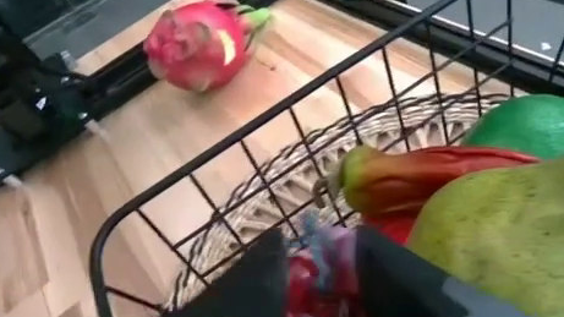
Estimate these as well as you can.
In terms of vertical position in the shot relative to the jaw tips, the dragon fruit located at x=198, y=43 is further up.
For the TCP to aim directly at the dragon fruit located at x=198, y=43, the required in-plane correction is 9.5 cm to the left and 4.0 cm up.
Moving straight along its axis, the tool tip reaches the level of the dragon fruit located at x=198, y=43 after 29.4 cm.
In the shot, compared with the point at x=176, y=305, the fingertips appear higher.
